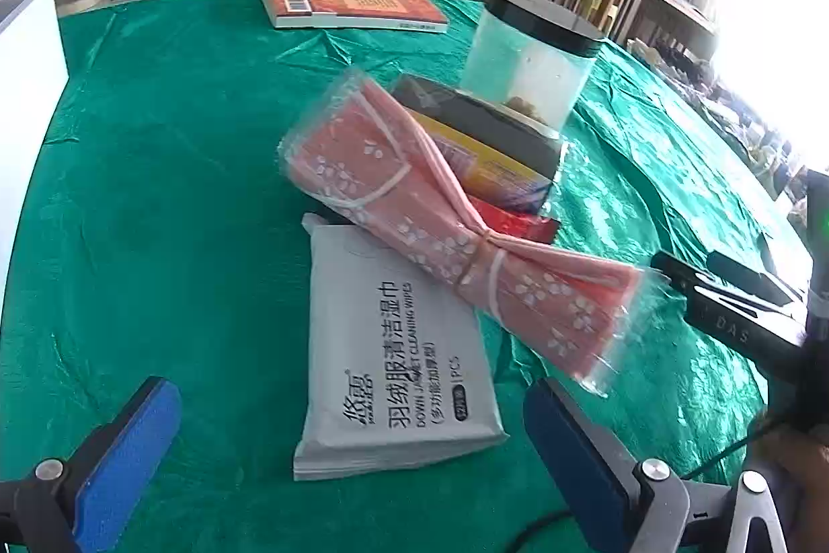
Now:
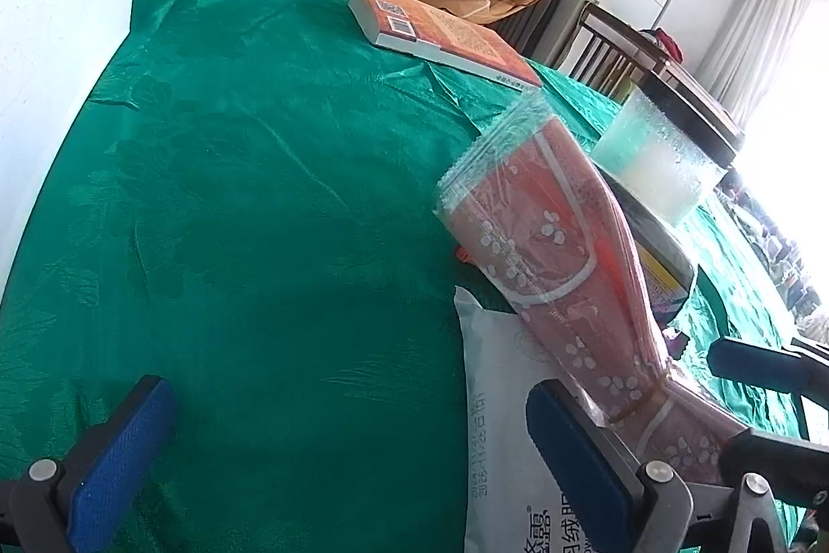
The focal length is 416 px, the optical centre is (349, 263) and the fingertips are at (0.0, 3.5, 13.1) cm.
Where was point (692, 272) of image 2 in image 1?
[557, 161]
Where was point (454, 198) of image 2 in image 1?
[293, 149]
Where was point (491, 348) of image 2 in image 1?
[320, 254]
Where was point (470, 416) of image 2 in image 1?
[311, 305]
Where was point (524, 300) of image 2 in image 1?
[357, 203]
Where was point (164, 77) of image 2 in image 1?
[96, 109]
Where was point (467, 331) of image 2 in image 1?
[312, 243]
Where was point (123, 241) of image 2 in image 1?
[75, 235]
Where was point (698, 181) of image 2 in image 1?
[563, 81]
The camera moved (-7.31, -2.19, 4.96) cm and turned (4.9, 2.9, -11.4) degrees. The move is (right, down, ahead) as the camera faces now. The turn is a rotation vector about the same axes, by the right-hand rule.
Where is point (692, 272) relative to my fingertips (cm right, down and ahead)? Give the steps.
Same point in image 1: (557, 161)
Lens distortion: too large to triangulate
Depth by eye ≈ 17.2 cm
Right of the camera ≈ 19.0 cm
Down from the camera ≈ 0.5 cm
Offset = (right, down, depth) - fingertips = (19.0, 0.5, 17.2) - (0.0, 3.5, 13.1) = (19.0, -3.0, 4.1) cm
Between the fingers? no
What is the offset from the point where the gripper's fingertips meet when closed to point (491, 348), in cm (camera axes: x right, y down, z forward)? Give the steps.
Same point in image 1: (320, 254)
Lens distortion: small
With the camera's turn undone = (320, 254) rotated by (-4.9, -2.9, 11.4) degrees = (298, 282)
Disparity in x = 298 - 491 = -193 px
Pixels from centre = 298 - 349 = -51 px
Depth = (focal length * move right - pixels from centre * move ahead) / disparity = (416 * (-7.31) - (-51) * 4.96) / (-193) = (-3040.96 - (-252.96)) / (-193) = -2788 / (-193) = 14.4 cm
Right of the camera ≈ 5.2 cm
Down from the camera ≈ 3.2 cm
Offset = (right, down, depth) - fingertips = (5.2, 3.2, 14.4) - (0.0, 3.5, 13.1) = (5.2, -0.3, 1.3) cm
Between the fingers? no
